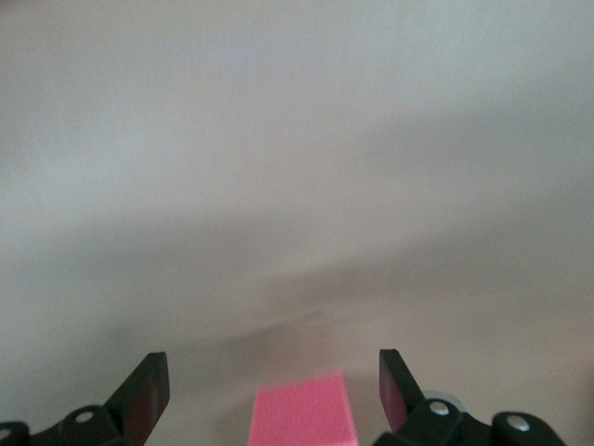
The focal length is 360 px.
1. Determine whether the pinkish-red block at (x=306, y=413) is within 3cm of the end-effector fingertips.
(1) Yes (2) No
(2)
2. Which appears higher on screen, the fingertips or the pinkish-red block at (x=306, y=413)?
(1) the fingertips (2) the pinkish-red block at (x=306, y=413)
(1)
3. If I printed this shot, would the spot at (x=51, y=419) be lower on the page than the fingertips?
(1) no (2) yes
(2)
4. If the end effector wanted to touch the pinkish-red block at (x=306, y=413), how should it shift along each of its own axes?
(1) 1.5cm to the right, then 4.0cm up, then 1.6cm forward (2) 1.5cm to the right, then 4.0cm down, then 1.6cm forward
(2)
